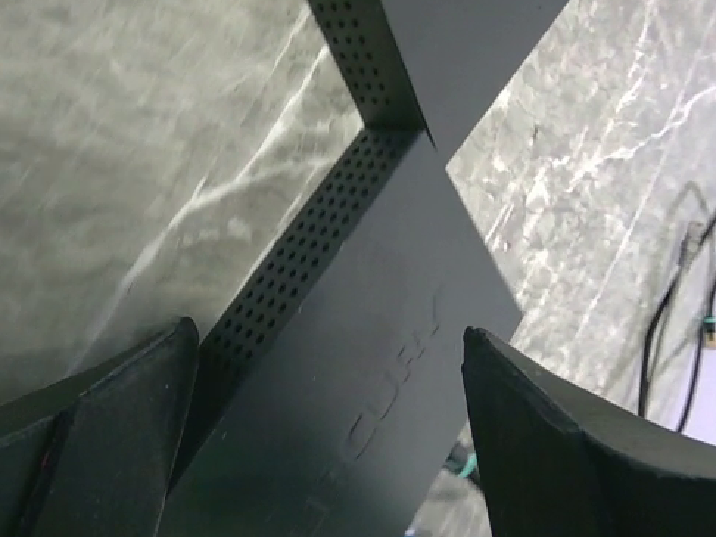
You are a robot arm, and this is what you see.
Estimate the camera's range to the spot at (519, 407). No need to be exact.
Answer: ~100 mm.
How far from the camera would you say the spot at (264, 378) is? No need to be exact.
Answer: ~145 mm.
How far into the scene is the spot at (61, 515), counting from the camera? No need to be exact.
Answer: ~82 mm.
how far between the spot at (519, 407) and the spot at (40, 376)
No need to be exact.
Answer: ~101 mm.
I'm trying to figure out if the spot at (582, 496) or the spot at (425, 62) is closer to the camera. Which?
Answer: The spot at (582, 496).
